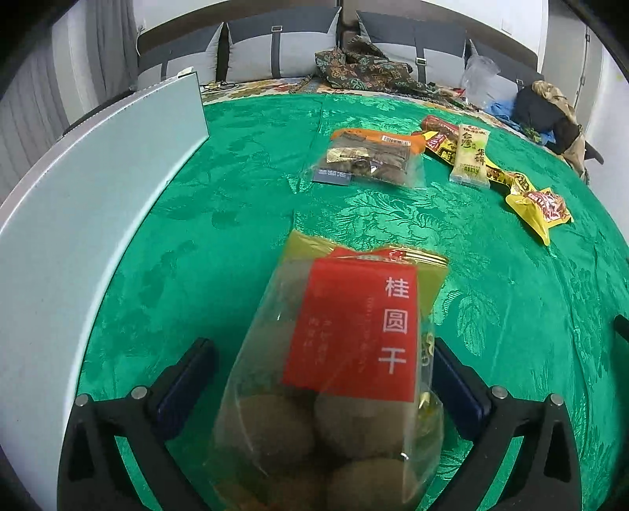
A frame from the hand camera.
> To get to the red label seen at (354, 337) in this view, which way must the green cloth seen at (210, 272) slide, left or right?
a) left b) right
b)
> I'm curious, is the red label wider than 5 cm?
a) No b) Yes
a)
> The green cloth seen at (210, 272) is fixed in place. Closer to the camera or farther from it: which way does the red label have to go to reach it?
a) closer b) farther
b)
